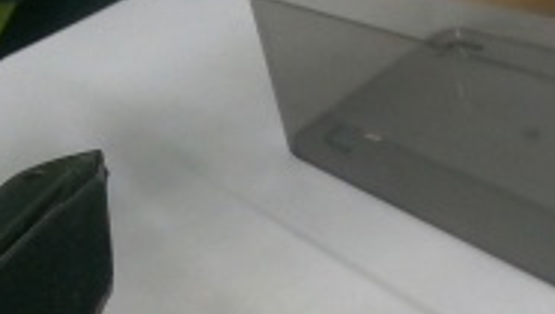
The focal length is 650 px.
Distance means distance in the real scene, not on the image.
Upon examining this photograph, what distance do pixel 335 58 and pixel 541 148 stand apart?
9.9cm

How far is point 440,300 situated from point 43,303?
0.217 meters

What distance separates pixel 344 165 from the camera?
32.7 centimetres

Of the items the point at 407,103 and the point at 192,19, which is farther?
the point at 192,19

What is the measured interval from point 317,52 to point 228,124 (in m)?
0.126

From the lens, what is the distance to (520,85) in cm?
21.1

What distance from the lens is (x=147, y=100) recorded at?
1.469 feet

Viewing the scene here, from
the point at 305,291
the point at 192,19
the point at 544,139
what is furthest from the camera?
the point at 192,19

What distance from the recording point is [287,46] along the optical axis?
303 millimetres

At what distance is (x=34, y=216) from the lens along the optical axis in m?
0.075

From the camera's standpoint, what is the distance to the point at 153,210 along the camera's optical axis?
1.153ft

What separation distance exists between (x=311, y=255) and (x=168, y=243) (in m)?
0.075

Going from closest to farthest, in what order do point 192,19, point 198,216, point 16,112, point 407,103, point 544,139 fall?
1. point 544,139
2. point 407,103
3. point 198,216
4. point 16,112
5. point 192,19

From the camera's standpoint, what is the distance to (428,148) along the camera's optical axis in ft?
0.880

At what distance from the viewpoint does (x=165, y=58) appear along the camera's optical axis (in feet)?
1.611

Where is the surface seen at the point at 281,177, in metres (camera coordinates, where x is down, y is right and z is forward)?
(0.011, 0.003, 0.350)

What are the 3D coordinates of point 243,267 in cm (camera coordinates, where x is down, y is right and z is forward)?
(5.1, -1.6, 30.4)

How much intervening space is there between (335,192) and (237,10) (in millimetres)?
253

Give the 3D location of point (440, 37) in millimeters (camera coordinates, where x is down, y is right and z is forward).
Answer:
(-80, 110, 431)

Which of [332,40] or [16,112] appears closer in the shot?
[332,40]

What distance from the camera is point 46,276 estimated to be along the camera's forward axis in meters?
0.075

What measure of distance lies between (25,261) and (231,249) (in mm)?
247

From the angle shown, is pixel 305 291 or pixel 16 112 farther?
pixel 16 112
